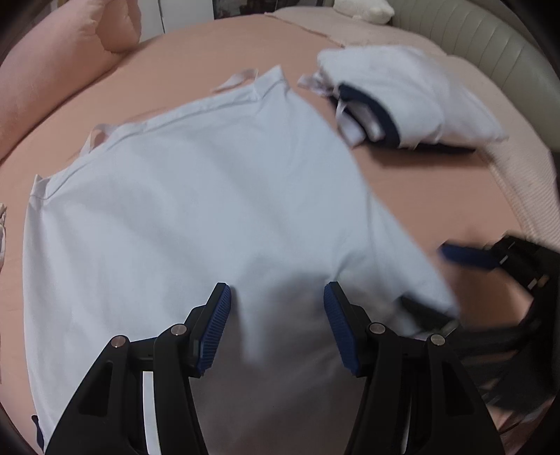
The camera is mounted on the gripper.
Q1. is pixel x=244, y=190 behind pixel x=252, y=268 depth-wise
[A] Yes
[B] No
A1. A

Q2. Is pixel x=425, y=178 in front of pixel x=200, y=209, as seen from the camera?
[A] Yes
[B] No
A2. B

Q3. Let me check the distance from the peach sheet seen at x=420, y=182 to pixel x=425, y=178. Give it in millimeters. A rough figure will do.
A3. 13 mm

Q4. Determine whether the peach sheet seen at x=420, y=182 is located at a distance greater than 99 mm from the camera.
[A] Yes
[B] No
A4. A

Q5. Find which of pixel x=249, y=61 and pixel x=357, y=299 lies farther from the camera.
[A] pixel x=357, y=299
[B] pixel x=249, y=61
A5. B

